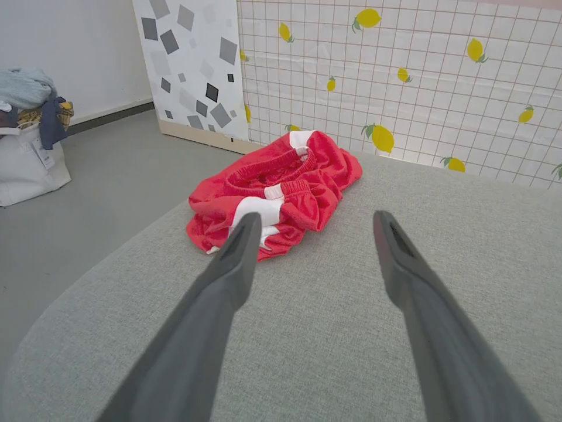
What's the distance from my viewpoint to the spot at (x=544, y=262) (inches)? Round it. The depth is 10 in.
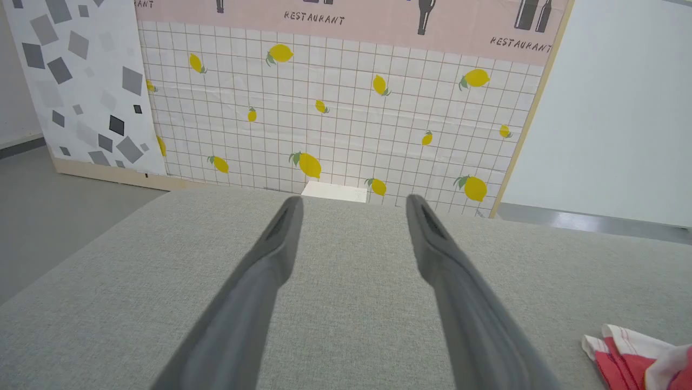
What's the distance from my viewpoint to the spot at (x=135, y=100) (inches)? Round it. The depth is 35 in.
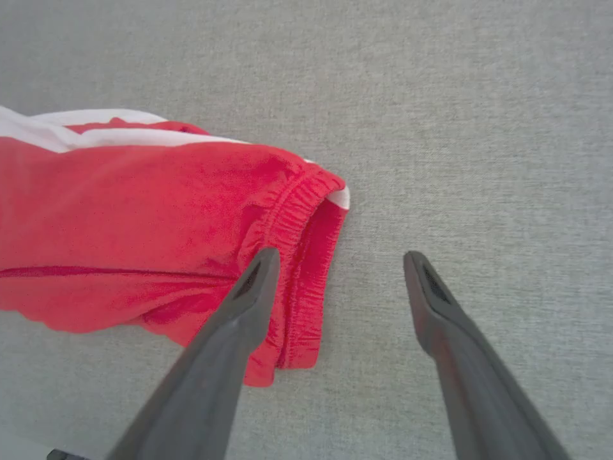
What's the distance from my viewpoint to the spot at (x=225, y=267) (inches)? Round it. The depth is 7 in.
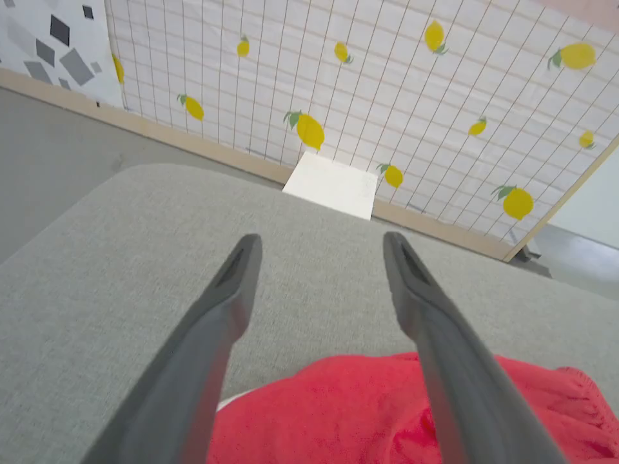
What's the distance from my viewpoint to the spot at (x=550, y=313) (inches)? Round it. The depth is 13 in.
